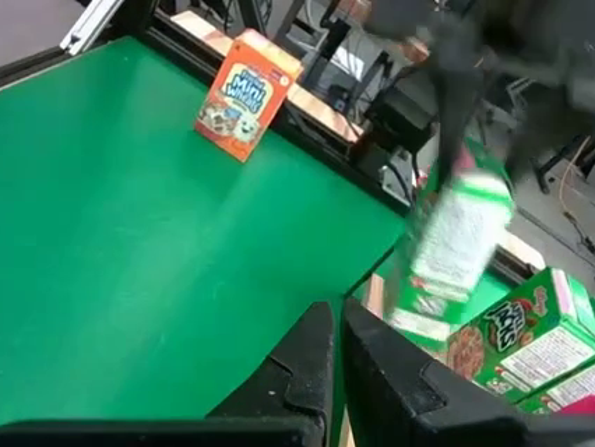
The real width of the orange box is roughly 72 mm.
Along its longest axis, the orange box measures 124 mm.
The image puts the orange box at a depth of 473 mm.
